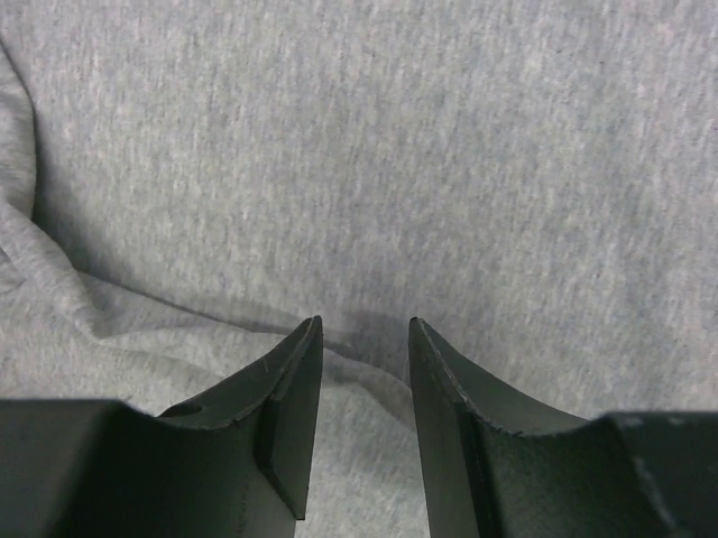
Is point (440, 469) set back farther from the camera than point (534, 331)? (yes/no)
No

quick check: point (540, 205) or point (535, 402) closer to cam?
Point (535, 402), it seems.

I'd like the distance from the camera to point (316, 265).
Roughly 16.5 cm.

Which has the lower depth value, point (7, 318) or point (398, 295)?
Point (398, 295) is closer to the camera.

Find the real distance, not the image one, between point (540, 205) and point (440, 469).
It comes to 9.6 cm.

